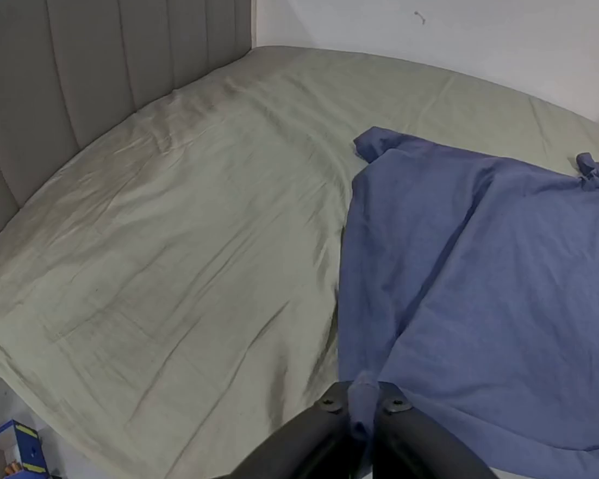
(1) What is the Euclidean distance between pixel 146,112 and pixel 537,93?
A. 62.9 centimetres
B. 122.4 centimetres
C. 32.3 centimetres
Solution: B.
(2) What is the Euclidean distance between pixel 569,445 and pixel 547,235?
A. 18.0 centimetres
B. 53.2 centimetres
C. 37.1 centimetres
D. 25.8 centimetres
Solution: D.
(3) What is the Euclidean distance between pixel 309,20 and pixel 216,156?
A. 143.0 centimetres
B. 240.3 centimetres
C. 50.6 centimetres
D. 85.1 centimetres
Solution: D.
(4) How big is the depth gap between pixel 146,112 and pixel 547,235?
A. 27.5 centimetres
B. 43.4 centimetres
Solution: A.
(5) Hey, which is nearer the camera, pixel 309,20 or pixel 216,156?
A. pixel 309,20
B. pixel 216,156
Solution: B.
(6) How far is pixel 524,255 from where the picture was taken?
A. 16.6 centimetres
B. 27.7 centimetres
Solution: B.
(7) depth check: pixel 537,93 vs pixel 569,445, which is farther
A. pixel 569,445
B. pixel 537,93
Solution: B.
